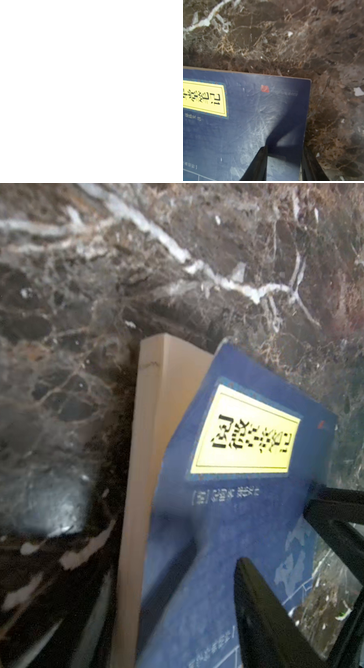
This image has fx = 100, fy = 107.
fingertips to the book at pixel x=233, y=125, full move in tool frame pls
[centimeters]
4.7cm left, 1.6cm up and 1.5cm forward
